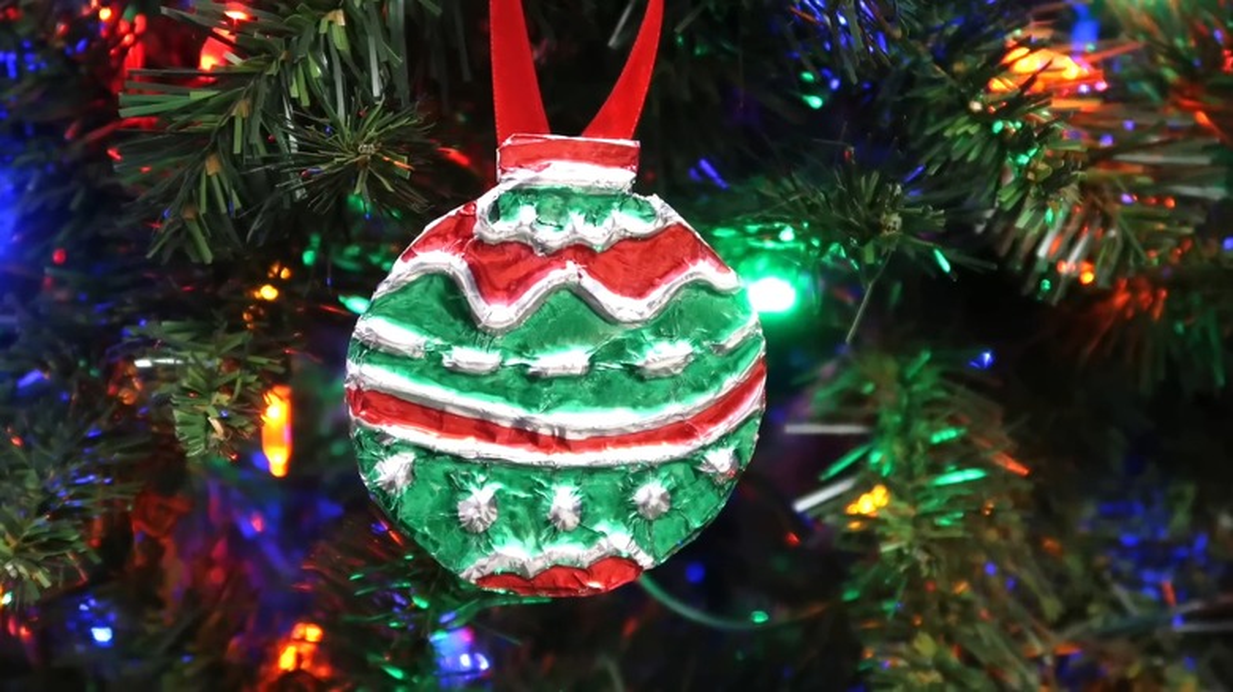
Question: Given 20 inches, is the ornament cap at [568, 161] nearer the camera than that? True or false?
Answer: True.

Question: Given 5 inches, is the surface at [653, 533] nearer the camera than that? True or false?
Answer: False.

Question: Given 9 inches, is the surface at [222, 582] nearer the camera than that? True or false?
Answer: False.

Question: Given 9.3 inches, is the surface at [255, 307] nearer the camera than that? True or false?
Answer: False.

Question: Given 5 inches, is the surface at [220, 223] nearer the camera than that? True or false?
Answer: False.

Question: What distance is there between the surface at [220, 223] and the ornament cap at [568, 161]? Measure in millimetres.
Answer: ~81 millimetres.

